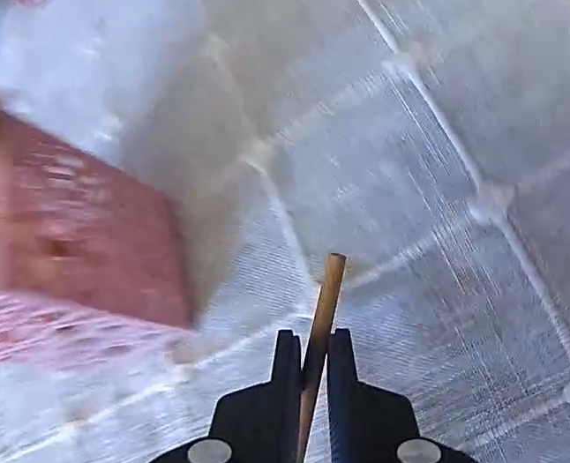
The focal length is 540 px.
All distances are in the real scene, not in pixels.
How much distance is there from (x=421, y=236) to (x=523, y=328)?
48mm

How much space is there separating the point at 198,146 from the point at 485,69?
0.431ft

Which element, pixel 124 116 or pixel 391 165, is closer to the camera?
pixel 391 165

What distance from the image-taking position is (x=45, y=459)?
0.243 metres

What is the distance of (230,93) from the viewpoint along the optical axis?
0.808 feet

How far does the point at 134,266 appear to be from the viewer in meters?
0.197

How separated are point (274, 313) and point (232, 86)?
109mm

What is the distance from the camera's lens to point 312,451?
0.602 ft

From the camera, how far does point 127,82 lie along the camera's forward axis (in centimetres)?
28.4

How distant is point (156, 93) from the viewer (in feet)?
0.889

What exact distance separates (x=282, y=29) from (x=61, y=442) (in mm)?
228

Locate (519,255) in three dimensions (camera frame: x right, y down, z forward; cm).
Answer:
(7.7, 0.8, 16.8)

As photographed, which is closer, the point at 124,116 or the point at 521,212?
the point at 521,212

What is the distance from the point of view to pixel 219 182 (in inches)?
9.27

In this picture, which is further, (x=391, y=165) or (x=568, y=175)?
(x=391, y=165)

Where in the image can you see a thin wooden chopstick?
(323, 311)

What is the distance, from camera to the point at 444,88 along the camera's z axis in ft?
0.644

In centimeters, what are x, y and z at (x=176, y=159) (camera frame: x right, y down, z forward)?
(-5.1, -3.4, 25.1)
